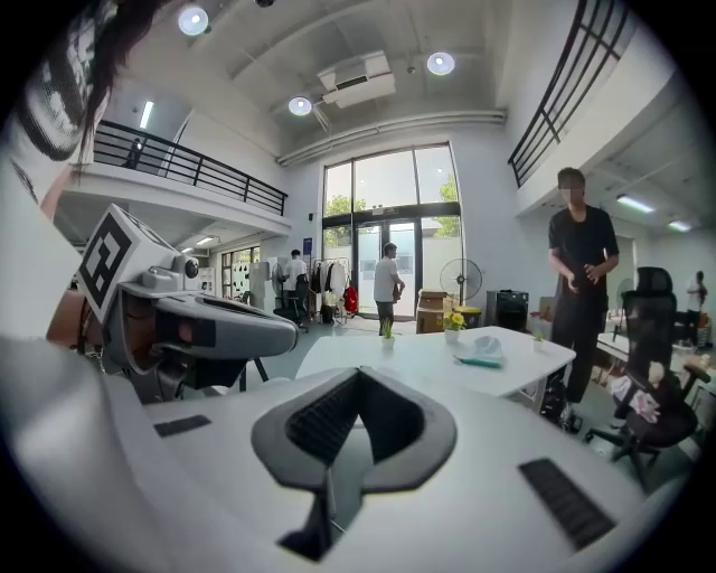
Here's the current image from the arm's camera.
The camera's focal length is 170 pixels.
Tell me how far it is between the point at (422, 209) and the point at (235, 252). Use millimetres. ~6301 mm
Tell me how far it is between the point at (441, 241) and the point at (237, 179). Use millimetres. ~4900 mm
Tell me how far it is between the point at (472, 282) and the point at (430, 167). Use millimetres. ~2874 mm
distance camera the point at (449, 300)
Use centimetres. I'd say 297.6 cm.
